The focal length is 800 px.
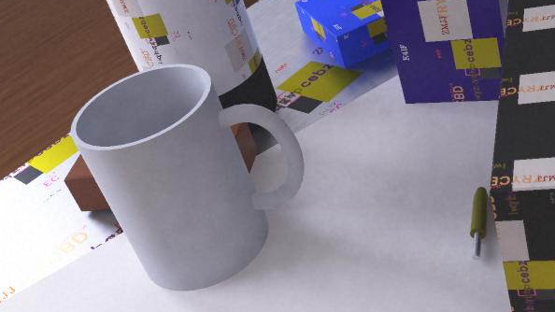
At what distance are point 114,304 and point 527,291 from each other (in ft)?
0.803

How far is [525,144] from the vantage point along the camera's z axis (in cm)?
33.4

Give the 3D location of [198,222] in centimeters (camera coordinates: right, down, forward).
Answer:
(-4.3, 3.7, 43.9)

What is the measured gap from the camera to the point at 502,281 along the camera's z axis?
399 mm

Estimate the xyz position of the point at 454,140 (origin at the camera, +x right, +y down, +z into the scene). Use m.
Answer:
(0.112, -0.010, 0.505)

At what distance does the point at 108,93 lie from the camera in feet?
1.537

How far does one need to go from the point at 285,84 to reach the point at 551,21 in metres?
0.262

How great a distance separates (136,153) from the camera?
0.409 metres

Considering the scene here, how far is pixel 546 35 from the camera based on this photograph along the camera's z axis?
39.7cm

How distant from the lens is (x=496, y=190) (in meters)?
0.317

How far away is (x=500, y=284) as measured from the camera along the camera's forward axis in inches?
15.68

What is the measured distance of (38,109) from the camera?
8.141 feet

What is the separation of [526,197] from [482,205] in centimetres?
12.3

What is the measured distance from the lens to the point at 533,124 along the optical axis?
1.125 feet

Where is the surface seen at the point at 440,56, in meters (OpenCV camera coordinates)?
(0.106, -0.064, 0.520)
